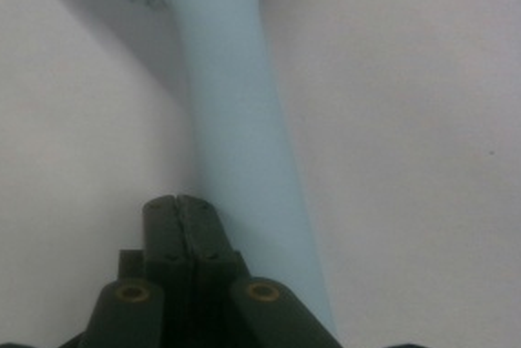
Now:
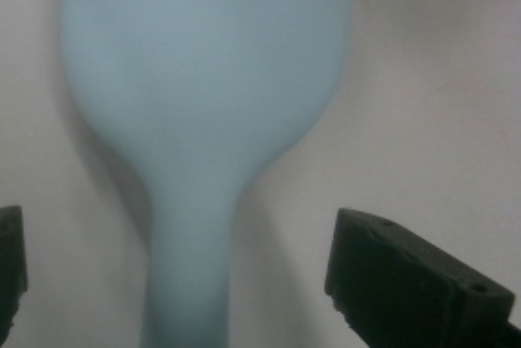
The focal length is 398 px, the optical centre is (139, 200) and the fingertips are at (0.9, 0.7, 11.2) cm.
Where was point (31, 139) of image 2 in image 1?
[35, 24]
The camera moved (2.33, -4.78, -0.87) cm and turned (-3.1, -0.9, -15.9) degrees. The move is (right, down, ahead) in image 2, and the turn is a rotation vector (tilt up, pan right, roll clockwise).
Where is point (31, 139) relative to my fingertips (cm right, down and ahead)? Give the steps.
Match in image 1: (35, 24)
Lens distortion: small
Corrected for the turn = (35, 24) rotated by (3.1, 0.9, 15.9) degrees = (95, -23)
Shift in y = -23 − 139 = -162 px
Pixels from centre = -23 − 200 = -223 px
Depth = (focal length × move down − pixels from centre × move ahead) / shift = (398 × (-4.78) − (-223) × (-0.87)) / (-162) = (-1902.44 − 194.01) / (-162) = -2096.45 / (-162) = 12.9 cm
Right of the camera = (x − centre x) × depth / focal length = (31 − 139) × 12.9 / 398 = -3.5 cm
Down from the camera = (y − centre y) × depth / focal length = (139 − 200) × 12.9 / 398 = -2.0 cm
From the fingertips = (right, down, depth) − fingertips = (-3.5, -2.0, 12.9) − (0.9, 0.7, 11.2) = (-4.4, -2.7, 1.7) cm
Between the fingers? no
